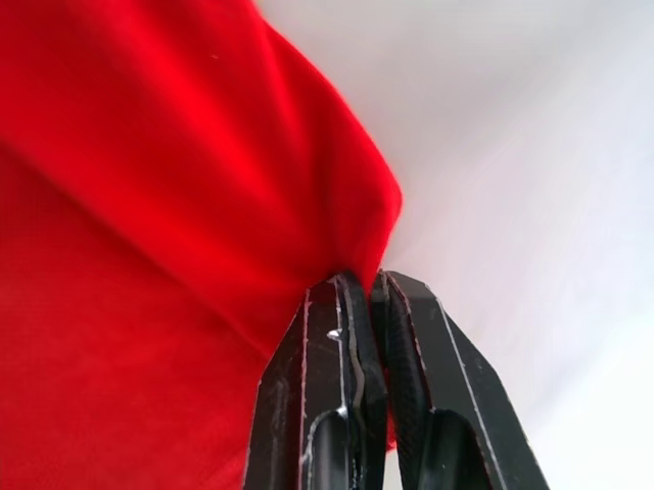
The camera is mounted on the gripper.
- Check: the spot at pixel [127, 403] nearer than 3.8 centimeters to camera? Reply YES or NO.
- NO.
